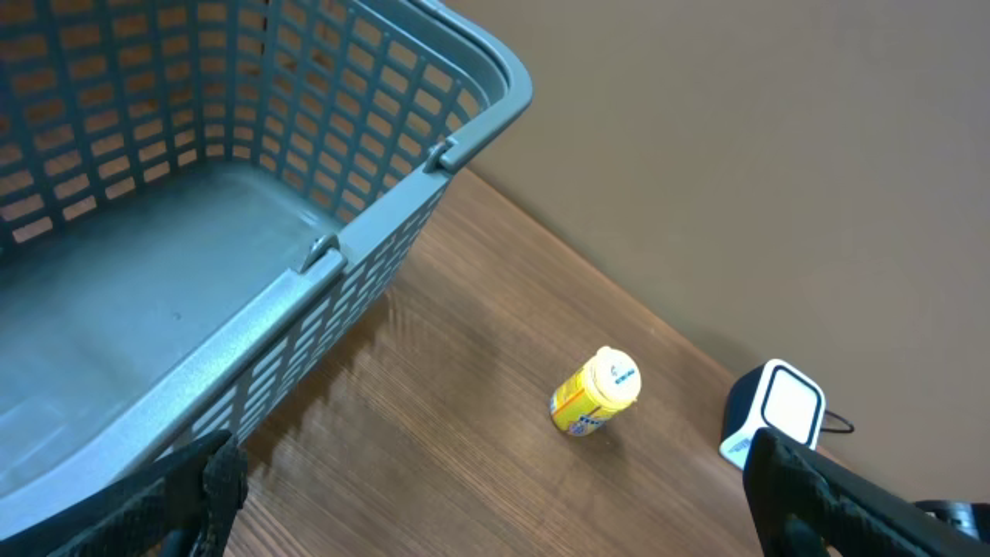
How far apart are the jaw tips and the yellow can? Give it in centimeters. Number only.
39.5
